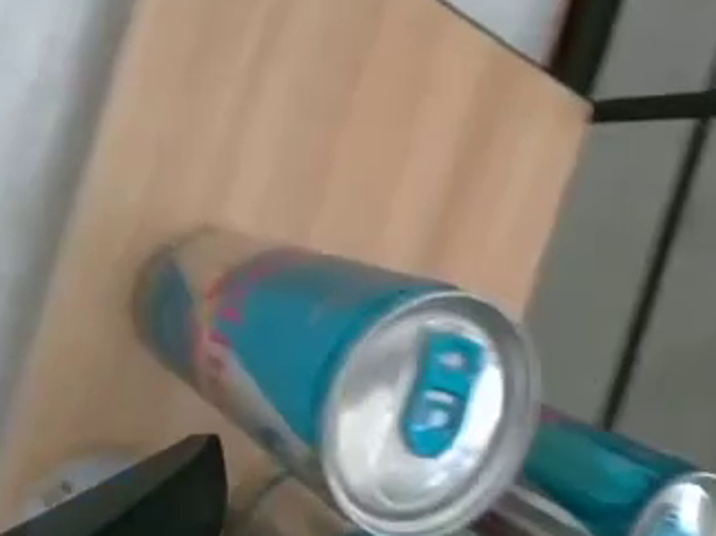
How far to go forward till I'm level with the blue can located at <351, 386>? That'd be 3.6 cm.
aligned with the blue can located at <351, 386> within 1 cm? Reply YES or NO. NO
